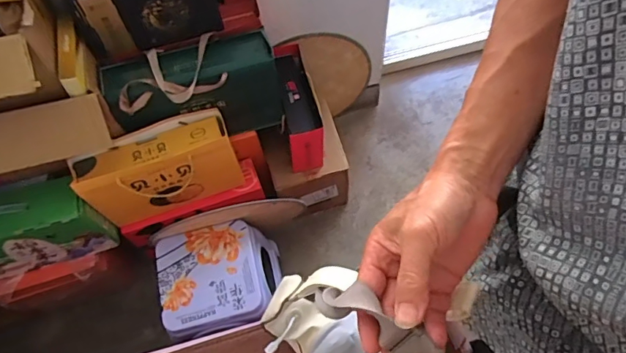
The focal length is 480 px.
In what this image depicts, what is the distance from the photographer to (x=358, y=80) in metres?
1.544

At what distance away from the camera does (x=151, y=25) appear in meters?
1.013

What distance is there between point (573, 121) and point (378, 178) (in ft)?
4.229

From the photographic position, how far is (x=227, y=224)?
1210mm

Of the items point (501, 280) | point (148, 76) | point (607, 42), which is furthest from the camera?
point (148, 76)

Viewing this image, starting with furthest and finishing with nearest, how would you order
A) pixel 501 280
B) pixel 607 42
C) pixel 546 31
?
pixel 501 280
pixel 546 31
pixel 607 42

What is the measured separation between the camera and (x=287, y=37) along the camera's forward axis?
130.5 cm

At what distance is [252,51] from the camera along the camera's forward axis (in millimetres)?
1056

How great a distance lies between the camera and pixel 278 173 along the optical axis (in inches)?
52.61

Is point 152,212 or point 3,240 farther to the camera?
point 152,212

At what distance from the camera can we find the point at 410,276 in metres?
0.345

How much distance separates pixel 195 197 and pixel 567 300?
104.2 centimetres

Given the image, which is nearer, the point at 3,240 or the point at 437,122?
the point at 3,240

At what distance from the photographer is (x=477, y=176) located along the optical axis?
0.382 meters

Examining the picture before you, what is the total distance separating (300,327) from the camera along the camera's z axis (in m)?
0.732

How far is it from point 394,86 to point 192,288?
103.3cm

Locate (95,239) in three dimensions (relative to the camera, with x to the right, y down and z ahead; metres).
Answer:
(-0.541, 0.157, 1.191)

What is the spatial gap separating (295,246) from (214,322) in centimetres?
41.7

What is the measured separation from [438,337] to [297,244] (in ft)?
3.677

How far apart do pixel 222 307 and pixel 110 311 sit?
538 millimetres

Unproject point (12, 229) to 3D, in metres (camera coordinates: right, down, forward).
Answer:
(-0.652, 0.115, 1.043)

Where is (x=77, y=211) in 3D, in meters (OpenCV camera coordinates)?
(-0.523, 0.077, 1.064)

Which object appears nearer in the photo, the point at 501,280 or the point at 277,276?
the point at 501,280
